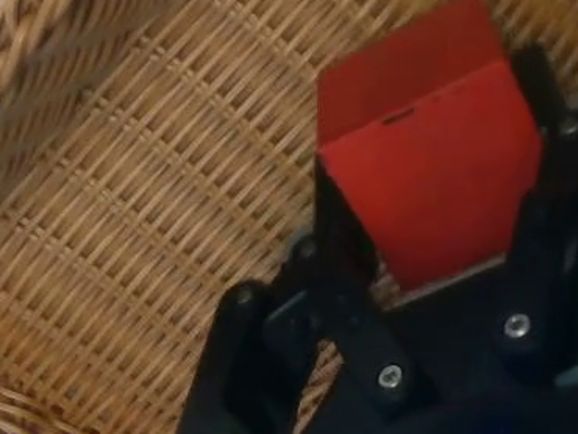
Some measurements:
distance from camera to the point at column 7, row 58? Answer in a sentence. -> The point at column 7, row 58 is at a depth of 24.1 centimetres.
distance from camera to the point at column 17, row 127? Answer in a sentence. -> The point at column 17, row 127 is at a depth of 27.7 centimetres.
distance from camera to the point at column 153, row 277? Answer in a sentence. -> The point at column 153, row 277 is at a depth of 32.8 centimetres.
